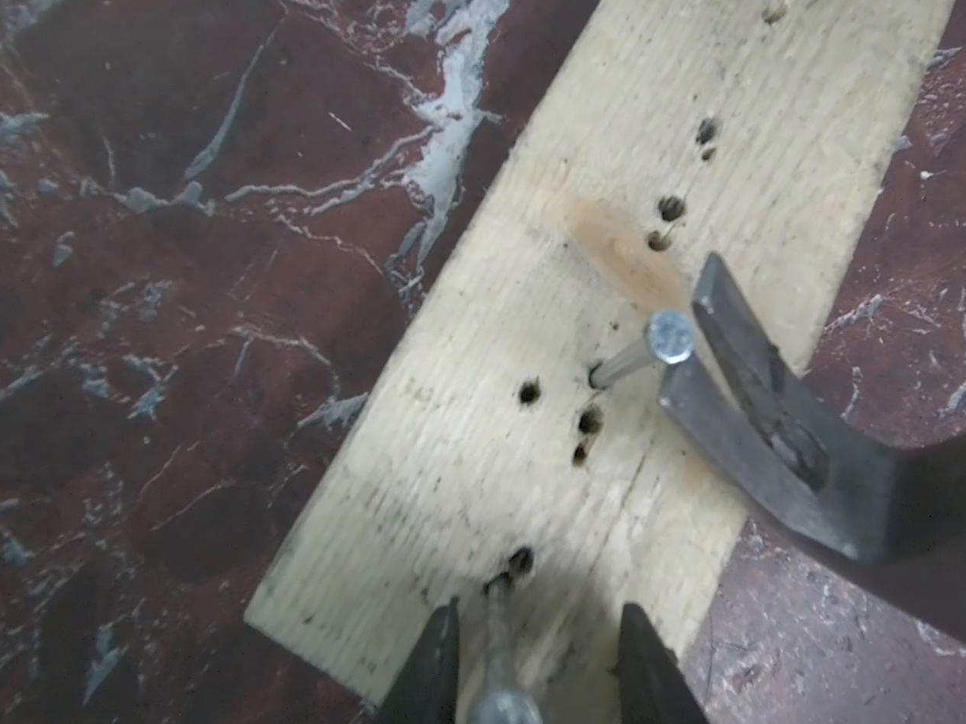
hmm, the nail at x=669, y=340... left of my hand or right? Right for the nail at x=669, y=340.
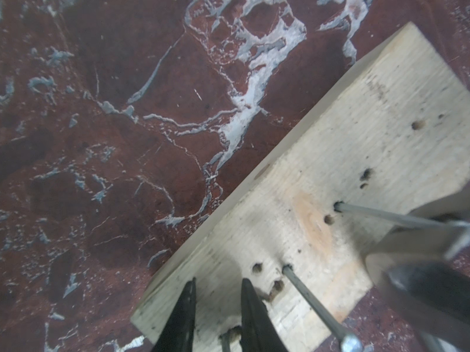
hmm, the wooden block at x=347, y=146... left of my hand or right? Right for the wooden block at x=347, y=146.
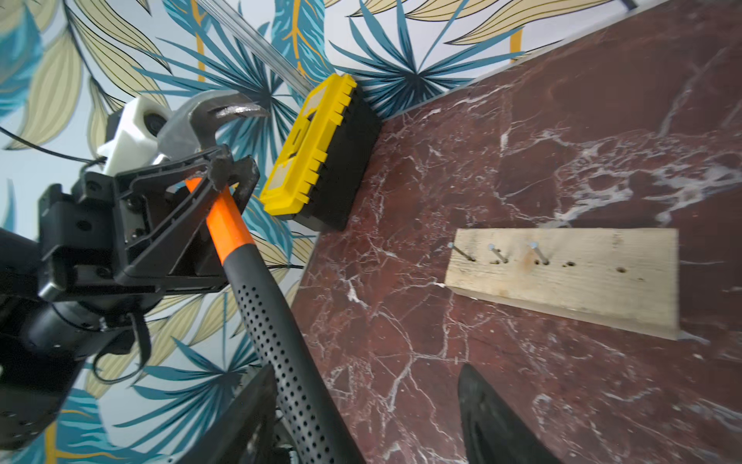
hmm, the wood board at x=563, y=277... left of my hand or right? Right for the wood board at x=563, y=277.
